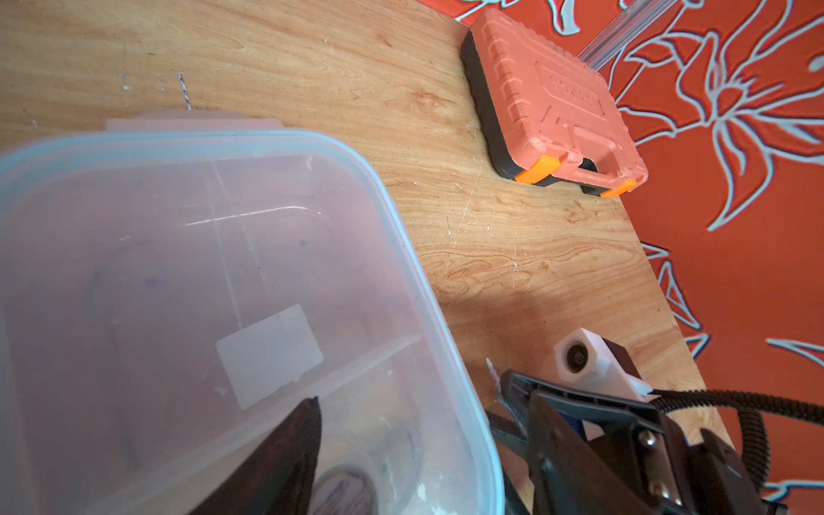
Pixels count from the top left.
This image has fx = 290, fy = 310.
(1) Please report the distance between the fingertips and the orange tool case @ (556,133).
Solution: approx 30.3 cm
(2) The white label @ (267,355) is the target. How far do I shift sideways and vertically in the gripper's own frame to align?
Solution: 8.0 cm to the left; 3.0 cm down
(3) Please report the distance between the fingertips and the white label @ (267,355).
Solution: approx 10.0 cm
